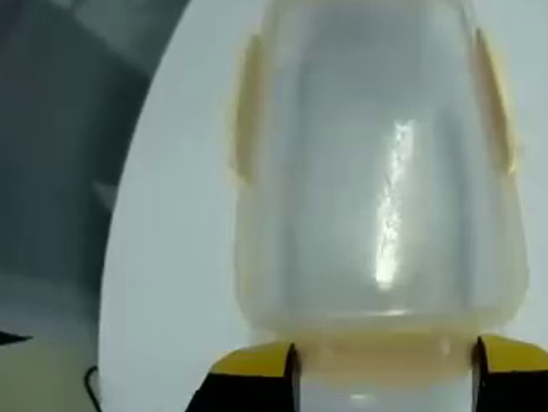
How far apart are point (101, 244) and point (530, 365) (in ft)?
0.96

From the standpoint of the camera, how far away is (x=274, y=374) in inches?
3.60

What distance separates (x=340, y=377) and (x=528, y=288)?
0.14 meters

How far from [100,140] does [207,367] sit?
0.20 meters

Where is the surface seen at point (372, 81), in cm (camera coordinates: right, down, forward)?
(5.6, -7.3, 19.5)

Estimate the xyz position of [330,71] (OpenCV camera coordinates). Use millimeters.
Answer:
(32, -82, 204)

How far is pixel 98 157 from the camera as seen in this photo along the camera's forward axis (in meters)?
0.28

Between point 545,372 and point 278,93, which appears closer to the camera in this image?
point 545,372

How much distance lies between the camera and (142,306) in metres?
0.24

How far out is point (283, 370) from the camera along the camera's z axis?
9.3cm

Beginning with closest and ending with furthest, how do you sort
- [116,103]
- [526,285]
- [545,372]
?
[545,372] < [526,285] < [116,103]

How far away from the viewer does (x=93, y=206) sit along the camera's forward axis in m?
0.28

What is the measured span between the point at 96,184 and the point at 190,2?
0.20 m

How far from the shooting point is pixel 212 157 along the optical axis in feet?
0.83

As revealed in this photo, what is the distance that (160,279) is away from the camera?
0.791 feet

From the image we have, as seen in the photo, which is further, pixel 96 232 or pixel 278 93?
pixel 96 232

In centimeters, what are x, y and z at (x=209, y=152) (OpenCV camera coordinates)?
(-4.8, -3.7, 25.6)

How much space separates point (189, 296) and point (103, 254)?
96mm

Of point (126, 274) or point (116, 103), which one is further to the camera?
point (116, 103)

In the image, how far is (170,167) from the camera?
263 millimetres

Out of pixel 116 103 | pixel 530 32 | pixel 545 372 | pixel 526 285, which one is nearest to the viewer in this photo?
pixel 545 372

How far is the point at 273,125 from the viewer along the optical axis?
20.1cm

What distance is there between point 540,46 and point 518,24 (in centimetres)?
2.8
